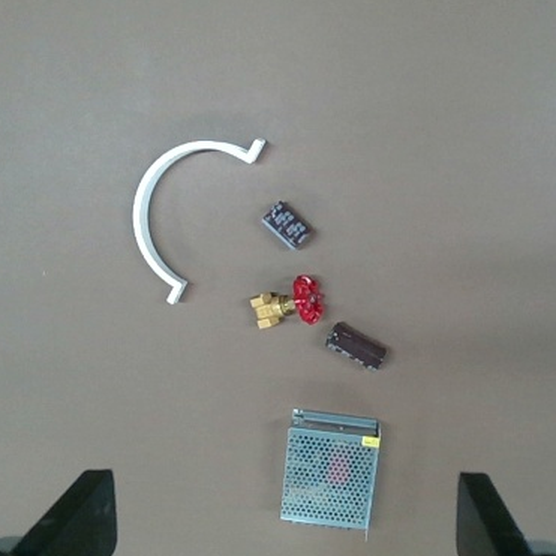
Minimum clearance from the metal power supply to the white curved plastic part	175 mm
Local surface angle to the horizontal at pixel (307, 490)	4°
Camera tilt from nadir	11°
